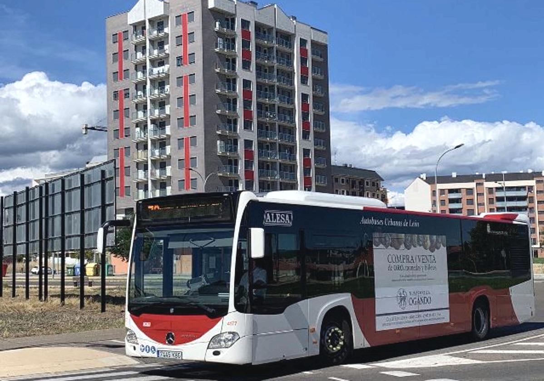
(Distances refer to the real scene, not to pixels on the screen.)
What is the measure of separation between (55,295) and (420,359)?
25893mm

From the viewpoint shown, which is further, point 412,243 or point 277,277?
point 412,243

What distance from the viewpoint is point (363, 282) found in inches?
530

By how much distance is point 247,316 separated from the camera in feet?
36.2

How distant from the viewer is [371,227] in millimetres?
13859

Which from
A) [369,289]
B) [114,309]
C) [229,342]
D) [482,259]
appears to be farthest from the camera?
[114,309]

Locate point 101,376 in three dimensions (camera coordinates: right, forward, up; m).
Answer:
(-2.82, 12.38, -3.06)

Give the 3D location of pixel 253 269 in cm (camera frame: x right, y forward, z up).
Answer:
(-27, 1120, -118)

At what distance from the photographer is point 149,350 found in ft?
38.1

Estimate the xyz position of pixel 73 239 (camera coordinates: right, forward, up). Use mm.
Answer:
(-7616, 28859, -1893)

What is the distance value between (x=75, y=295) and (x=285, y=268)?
81.4 ft

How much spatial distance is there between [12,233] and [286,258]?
2771 centimetres

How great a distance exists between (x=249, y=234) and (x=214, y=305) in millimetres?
1161

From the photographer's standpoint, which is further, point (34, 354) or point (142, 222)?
point (34, 354)

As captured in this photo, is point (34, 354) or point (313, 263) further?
point (34, 354)

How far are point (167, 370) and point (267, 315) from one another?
2.60 metres

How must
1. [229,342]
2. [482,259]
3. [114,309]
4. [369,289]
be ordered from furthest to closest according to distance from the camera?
[114,309] → [482,259] → [369,289] → [229,342]

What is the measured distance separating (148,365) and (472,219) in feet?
26.1

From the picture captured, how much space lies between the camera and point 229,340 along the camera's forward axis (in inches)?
429

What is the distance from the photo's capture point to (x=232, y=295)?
11.0m

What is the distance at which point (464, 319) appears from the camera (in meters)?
16.1

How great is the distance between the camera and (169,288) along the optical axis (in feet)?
37.7

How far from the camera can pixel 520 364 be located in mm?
12633
